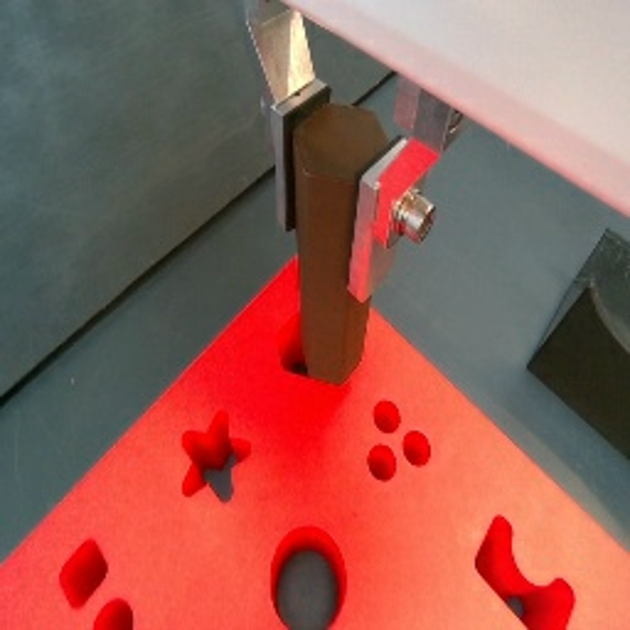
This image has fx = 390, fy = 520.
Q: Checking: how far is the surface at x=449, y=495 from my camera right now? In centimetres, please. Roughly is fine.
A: 19 centimetres
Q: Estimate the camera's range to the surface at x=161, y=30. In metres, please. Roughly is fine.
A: 0.30 metres
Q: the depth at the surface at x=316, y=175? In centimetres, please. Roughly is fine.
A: 12 centimetres
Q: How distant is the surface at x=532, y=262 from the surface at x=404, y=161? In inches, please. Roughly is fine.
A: 11 inches
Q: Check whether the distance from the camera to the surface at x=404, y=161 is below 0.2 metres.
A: yes
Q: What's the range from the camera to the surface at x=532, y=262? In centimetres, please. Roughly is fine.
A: 33 centimetres
